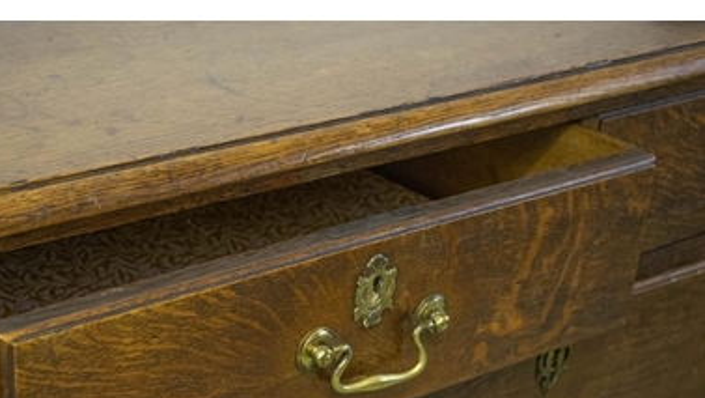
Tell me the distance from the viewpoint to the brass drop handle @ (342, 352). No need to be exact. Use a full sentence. Looking through the camera, the brass drop handle @ (342, 352) is about 154 cm away.
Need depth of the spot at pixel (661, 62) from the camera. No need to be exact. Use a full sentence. The camera sees the spot at pixel (661, 62) at a depth of 171 cm.
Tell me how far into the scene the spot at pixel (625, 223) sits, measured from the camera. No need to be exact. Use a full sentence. The picture puts the spot at pixel (625, 223) at a depth of 165 cm.
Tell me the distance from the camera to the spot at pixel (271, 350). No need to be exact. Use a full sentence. In camera coordinates, the spot at pixel (271, 350) has a depth of 151 cm.
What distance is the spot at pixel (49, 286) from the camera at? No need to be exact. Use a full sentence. The spot at pixel (49, 286) has a depth from the camera of 155 cm.
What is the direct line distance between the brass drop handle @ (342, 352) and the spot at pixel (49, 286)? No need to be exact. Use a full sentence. Between the brass drop handle @ (342, 352) and the spot at pixel (49, 286), the distance is 19 cm.
